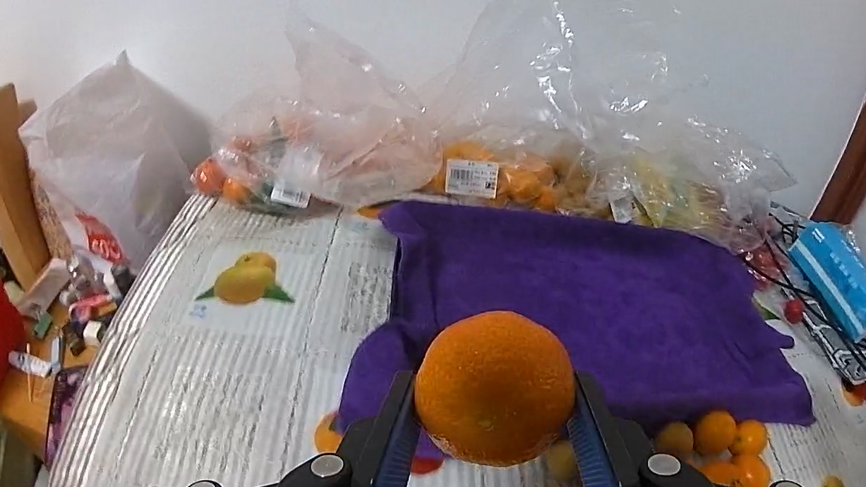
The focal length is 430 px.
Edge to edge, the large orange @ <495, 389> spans 37 millimeters.
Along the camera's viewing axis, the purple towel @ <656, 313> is 378 millimeters out.
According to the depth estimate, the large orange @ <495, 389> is 95 millimeters from the camera.
